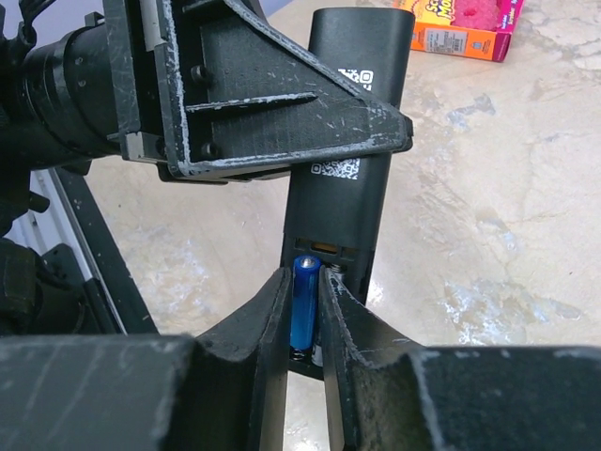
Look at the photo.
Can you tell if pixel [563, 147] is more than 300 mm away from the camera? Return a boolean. True
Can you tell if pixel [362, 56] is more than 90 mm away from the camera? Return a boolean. True
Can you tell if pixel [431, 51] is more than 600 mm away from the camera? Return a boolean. False
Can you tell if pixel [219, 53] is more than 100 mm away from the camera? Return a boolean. True
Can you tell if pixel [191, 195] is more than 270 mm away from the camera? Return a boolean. True
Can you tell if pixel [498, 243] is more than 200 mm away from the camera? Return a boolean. True
